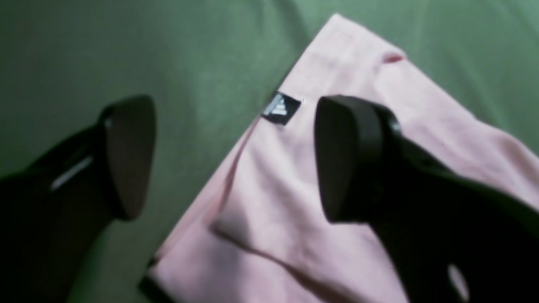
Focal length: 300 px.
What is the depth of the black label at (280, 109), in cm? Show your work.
Real span ≈ 1.9 cm
Opposite edges: (272, 123), (288, 96)
Span in pixels = √((288 − 272)² + (123 − 96)²) = 31 px
Depth = focal length × real span / span in pixels = 300 × 1.9 / 31 = 18.4 cm
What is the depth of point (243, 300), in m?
0.144
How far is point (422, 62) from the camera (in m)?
0.235
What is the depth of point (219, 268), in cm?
14.7
